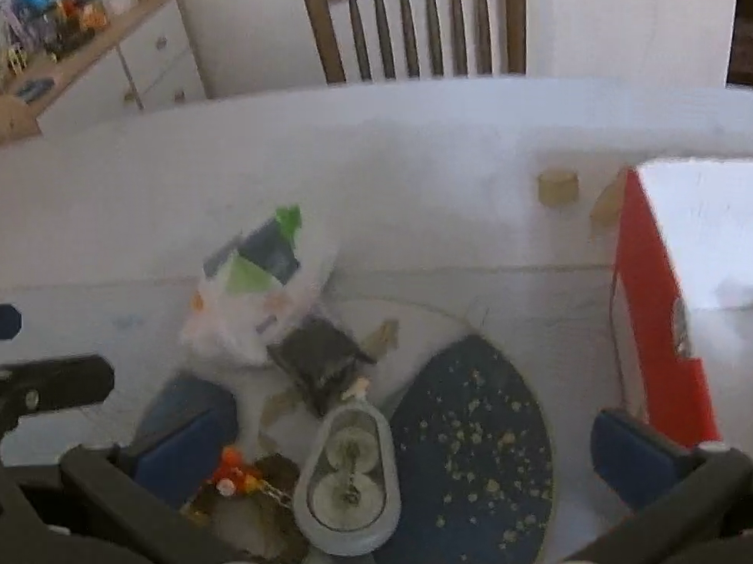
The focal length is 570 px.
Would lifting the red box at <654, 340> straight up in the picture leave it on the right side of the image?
Yes
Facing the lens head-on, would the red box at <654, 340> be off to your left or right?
Left
